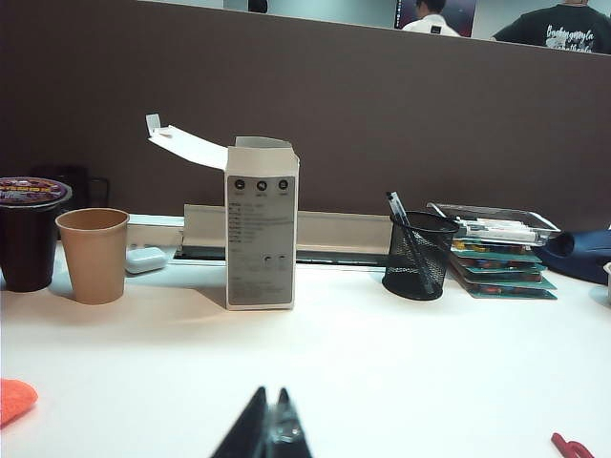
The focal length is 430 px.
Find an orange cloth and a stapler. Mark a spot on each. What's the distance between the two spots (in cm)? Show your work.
Orange cloth: at (17, 396), depth ~ 33.2 cm
Stapler: at (578, 255), depth ~ 68.7 cm
Difference in the image plane ~ 64.9 cm
Depth difference = 68.7 - 33.2 = 35.5 cm
Straight-line distance = sqrt(difference in the image plane**2 + depth difference**2) = sqrt(64.9**2 + 35.5**2) = 74.0 cm
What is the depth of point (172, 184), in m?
0.709
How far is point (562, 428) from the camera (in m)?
0.367
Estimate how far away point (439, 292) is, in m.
0.584
